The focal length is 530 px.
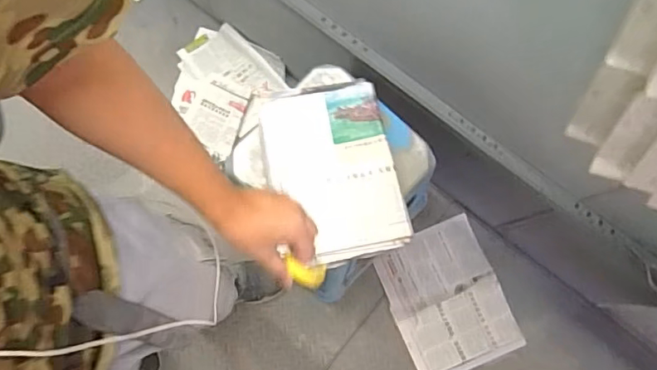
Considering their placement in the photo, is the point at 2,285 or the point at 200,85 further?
the point at 200,85

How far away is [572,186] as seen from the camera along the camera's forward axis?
93.7cm

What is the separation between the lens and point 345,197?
904 millimetres

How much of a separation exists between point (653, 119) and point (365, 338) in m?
0.940

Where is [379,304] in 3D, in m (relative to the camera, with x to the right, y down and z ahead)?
(0.127, 0.298, 1.336)

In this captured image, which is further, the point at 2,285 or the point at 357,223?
the point at 357,223

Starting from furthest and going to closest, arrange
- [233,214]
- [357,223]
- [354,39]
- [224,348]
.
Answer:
[224,348] → [354,39] → [357,223] → [233,214]

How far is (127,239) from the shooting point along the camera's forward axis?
53.7 centimetres

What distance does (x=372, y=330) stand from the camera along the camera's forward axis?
1.324 m

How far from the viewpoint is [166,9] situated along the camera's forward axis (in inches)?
56.80

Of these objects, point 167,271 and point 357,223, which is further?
point 357,223

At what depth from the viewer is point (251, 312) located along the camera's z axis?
4.344 ft

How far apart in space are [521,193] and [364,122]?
1.227 ft

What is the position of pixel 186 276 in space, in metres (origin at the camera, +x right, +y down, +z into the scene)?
(-0.170, 0.109, 0.630)

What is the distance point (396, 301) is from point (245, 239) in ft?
2.761

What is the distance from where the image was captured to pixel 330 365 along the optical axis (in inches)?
51.08

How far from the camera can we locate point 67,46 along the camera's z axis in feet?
0.995

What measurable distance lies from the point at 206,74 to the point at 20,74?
45.43 inches

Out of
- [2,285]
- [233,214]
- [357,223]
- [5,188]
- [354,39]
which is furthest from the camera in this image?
[354,39]

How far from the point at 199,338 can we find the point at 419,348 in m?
0.539

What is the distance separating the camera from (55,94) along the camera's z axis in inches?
14.96

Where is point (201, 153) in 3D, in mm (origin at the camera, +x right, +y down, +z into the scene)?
(-120, -29, 501)

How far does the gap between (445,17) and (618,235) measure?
48.3cm
